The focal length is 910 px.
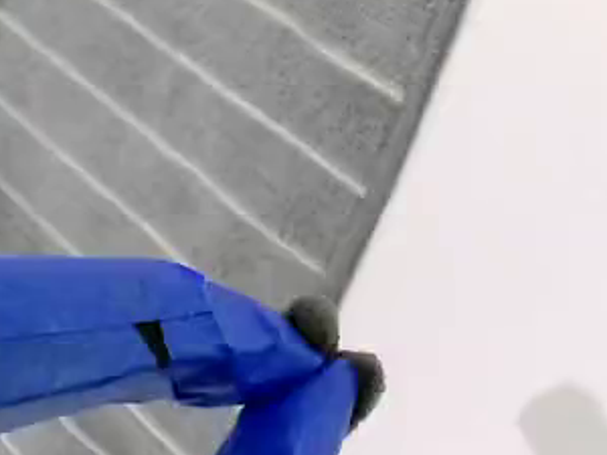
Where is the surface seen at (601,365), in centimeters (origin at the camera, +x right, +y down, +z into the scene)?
(6.5, 3.0, 19.4)

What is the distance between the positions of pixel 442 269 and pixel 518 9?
0.07 metres

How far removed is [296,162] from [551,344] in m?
0.10

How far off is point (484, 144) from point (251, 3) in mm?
95

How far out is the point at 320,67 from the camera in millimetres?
256

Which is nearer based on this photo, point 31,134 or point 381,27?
point 381,27

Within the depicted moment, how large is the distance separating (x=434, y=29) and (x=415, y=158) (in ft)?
0.10

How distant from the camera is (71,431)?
1.133 feet

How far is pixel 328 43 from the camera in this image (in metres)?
0.25

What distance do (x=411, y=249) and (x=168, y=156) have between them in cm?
10.6

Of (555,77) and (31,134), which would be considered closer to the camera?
(555,77)

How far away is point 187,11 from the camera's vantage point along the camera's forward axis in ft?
0.98

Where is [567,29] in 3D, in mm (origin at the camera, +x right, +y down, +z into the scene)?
(59, -44, 201)

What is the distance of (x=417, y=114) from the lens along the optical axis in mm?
231

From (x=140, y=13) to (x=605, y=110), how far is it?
0.17 meters

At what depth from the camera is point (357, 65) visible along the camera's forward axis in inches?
9.70

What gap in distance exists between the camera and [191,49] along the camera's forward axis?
11.67 inches

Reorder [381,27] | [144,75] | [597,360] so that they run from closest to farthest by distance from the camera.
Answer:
[597,360] → [381,27] → [144,75]

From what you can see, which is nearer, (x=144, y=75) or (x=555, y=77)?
(x=555, y=77)

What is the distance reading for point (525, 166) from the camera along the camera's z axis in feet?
0.68

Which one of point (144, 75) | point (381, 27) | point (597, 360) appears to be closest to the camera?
point (597, 360)

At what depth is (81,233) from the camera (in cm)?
34.4

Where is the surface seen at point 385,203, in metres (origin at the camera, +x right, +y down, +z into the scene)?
(0.021, -0.006, 0.238)
